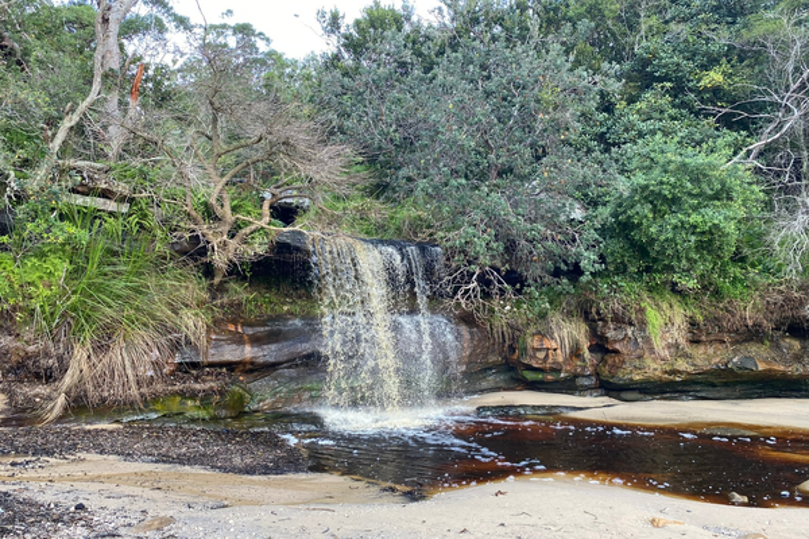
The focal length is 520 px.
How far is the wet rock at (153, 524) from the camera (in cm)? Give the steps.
Opposite edges: (132, 527), (175, 520)
Physical size ≈ 29.2 cm
Size in pixels = √((175 − 132)² + (527 − 520)²) = 44 px
Distance from the camera = focal length × physical size / size in pixels = 520 × 29.2 / 44 = 345.1 cm
